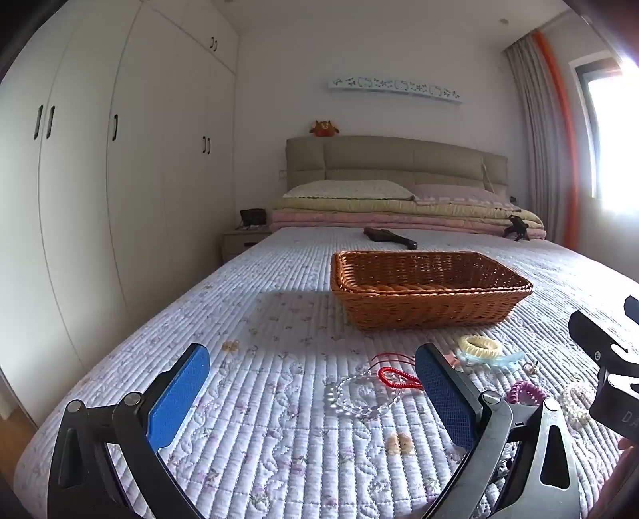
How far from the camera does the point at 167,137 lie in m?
1.05

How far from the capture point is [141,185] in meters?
0.93

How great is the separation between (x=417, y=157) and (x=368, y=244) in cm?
128.0

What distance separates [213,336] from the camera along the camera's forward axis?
0.29 meters

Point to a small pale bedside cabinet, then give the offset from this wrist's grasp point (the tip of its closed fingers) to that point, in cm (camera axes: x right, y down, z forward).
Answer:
(239, 243), offset (-55.4, -25.1, 163.8)

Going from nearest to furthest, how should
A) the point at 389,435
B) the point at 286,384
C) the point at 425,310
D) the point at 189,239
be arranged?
the point at 389,435 < the point at 286,384 < the point at 425,310 < the point at 189,239

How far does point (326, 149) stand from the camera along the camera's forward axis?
168.4 cm

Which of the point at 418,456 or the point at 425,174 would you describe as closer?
the point at 418,456

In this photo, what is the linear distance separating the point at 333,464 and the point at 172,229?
4.655 feet

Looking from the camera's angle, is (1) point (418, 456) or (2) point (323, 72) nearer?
(1) point (418, 456)

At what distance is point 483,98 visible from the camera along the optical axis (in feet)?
4.67

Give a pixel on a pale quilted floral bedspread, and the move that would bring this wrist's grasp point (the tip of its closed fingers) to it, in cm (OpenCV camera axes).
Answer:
[248, 319], offset (-9.0, 3.0, 19.7)

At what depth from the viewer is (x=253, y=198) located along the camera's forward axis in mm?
2001

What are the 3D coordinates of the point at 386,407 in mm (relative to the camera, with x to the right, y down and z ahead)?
(60, 112, 178)

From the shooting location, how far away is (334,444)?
5.79 inches

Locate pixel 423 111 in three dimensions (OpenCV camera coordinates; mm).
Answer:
(914, -1352, 1588)

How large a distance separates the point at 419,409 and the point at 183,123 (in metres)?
1.68

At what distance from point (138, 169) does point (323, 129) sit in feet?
4.51

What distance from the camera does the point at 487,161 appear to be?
5.032ft
